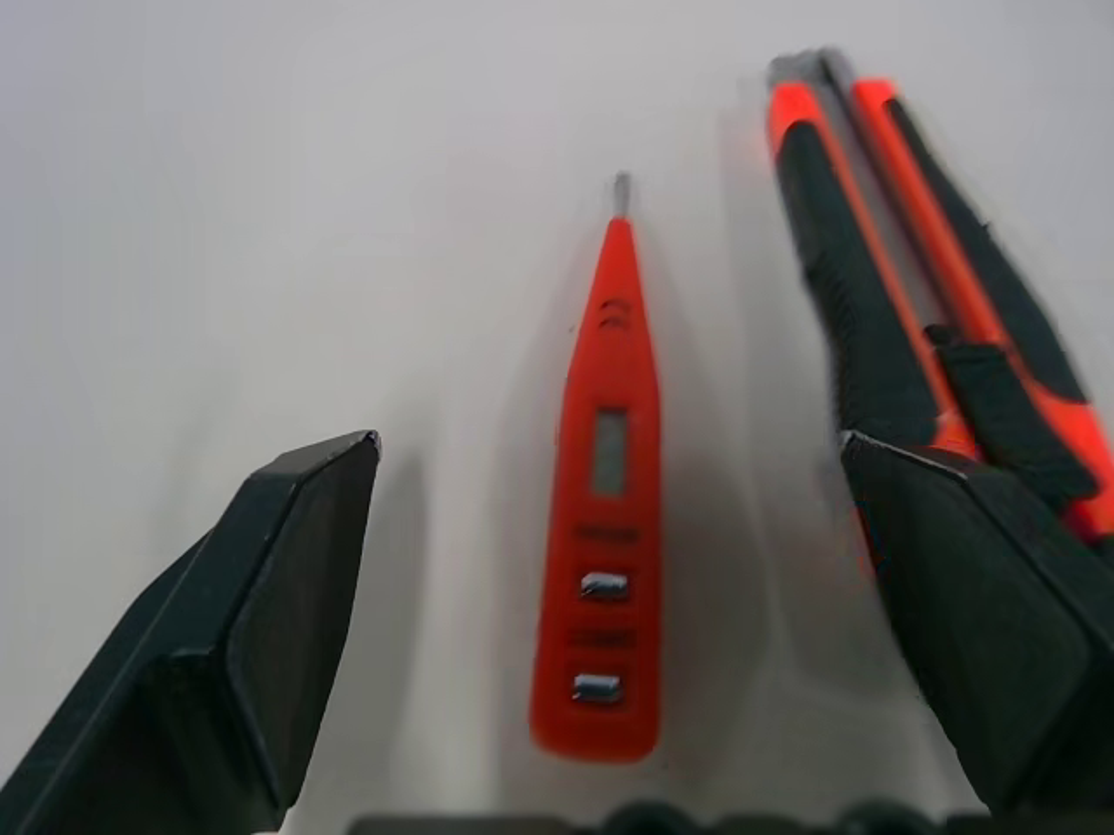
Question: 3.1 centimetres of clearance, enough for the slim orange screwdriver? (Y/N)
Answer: Y

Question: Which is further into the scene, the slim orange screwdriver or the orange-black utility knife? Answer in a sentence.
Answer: I'd go with the orange-black utility knife.

